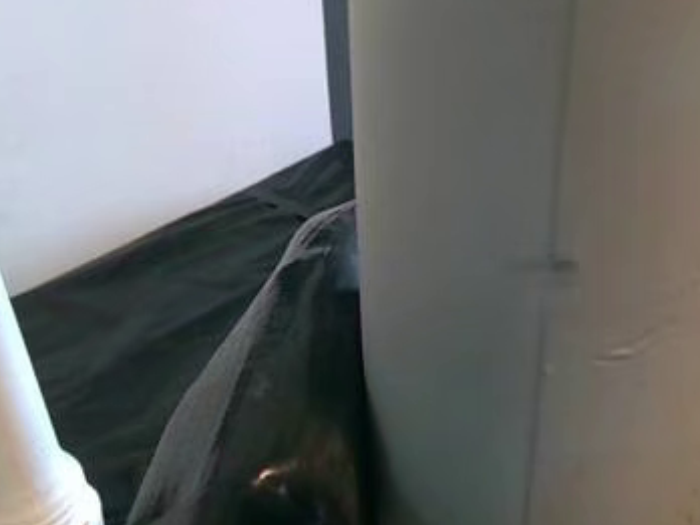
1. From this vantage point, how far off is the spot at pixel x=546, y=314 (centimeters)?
5.4
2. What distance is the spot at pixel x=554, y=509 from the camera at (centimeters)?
6.0
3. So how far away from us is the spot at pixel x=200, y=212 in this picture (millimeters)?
841
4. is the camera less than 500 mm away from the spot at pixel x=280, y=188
No.
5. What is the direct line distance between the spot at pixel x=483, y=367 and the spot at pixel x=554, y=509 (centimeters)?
1.3
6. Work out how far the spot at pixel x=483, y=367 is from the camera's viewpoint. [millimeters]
57
